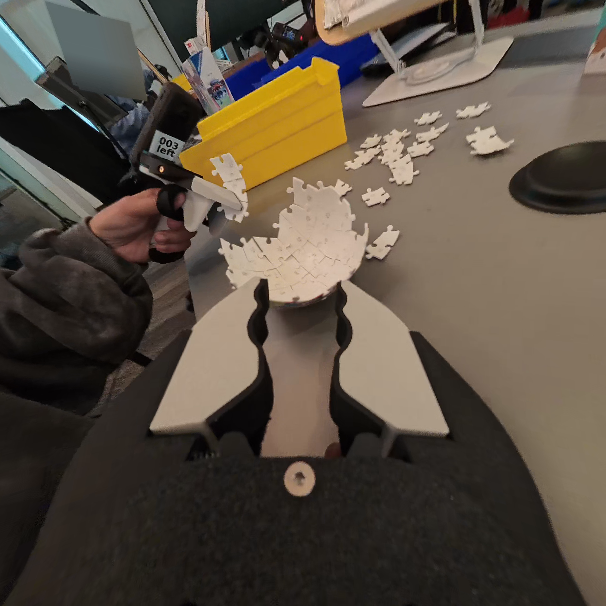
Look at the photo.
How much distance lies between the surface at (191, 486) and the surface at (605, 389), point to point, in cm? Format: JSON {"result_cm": 19.4}
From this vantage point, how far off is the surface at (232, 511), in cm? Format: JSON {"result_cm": 4.5}
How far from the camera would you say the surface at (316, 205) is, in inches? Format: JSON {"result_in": 8.8}
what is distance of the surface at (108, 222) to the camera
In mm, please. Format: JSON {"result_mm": 295}
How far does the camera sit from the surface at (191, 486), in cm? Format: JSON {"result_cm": 4.8}
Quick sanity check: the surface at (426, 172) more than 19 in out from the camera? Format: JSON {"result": false}
